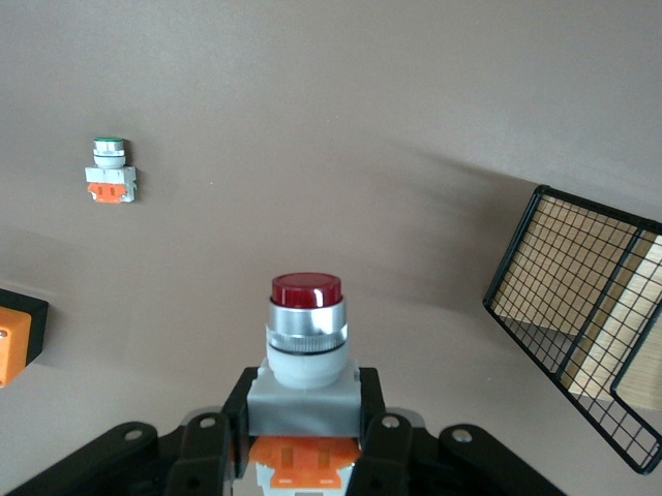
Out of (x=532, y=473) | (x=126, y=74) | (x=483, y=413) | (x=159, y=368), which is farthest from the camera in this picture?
(x=483, y=413)

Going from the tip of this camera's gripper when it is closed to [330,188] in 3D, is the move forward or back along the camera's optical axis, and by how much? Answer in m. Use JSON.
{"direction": "forward", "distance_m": 0.272}

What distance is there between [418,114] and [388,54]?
0.215 ft

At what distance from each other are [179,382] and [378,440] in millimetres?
471

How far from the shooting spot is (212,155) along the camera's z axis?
418 mm

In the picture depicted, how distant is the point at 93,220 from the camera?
0.43 metres

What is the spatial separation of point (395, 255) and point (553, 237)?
0.544 ft

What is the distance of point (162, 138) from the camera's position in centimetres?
41.0

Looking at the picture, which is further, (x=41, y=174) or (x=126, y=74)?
(x=41, y=174)

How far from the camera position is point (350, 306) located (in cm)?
48.6

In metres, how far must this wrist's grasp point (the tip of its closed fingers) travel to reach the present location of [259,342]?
0.35

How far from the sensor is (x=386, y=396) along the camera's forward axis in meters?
0.53

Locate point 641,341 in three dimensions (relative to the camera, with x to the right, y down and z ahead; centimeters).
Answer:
(22.3, 6.5, 28.7)

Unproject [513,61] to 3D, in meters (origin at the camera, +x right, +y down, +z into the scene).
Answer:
(0.181, -0.193, 0.401)

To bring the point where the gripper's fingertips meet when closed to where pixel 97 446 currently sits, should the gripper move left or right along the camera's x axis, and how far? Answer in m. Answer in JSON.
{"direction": "left", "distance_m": 0.051}

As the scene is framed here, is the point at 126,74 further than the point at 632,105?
No

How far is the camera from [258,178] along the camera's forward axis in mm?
429

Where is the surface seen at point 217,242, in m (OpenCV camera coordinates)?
(-0.131, -0.011, 0.450)

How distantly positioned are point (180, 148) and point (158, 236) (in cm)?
10.2

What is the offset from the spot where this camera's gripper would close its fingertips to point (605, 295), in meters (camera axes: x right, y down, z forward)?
(0.235, -0.027, 0.164)

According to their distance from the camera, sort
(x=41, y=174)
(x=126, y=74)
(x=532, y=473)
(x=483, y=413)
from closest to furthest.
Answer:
(x=532, y=473) < (x=126, y=74) < (x=41, y=174) < (x=483, y=413)

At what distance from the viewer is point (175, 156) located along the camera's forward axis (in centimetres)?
41.6

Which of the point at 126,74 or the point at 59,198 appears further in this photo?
the point at 59,198

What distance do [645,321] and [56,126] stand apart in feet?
1.81

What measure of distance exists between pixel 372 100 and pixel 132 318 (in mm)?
372

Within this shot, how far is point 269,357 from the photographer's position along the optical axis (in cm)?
13.6

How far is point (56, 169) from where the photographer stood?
41.5cm
